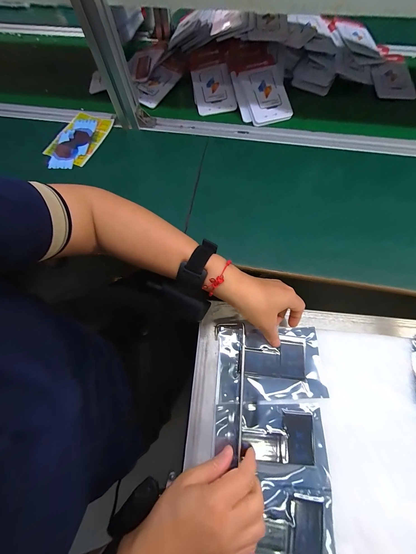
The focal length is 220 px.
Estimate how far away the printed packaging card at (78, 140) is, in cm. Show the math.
Edges: (98, 117), (53, 169)
Physical size ≈ 15.4 cm
Size in pixels = sqrt((98 - 53)^2 + (169 - 117)^2) = 69 px
Distance from the camera = focal length * physical size / size in pixels = 220 * 15.4 / 69 = 49.1 cm
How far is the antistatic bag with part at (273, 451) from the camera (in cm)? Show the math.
Edges: (214, 445), (325, 445)
Physical size ≈ 14.5 cm
Size in pixels = 325 - 214 = 111 px
Distance from the camera = focal length * physical size / size in pixels = 220 * 14.5 / 111 = 28.7 cm
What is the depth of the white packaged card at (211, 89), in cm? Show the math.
Edges: (207, 67), (218, 114)
Physical size ≈ 11.2 cm
Size in pixels = sqrt((218 - 207)^2 + (114 - 67)^2) = 48 px
Distance from the camera = focal length * physical size / size in pixels = 220 * 11.2 / 48 = 51.3 cm
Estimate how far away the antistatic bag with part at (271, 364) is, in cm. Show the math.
Edges: (216, 388), (327, 388)
Physical size ≈ 16.1 cm
Size in pixels = 327 - 216 = 111 px
Distance from the camera = focal length * physical size / size in pixels = 220 * 16.1 / 111 = 31.9 cm
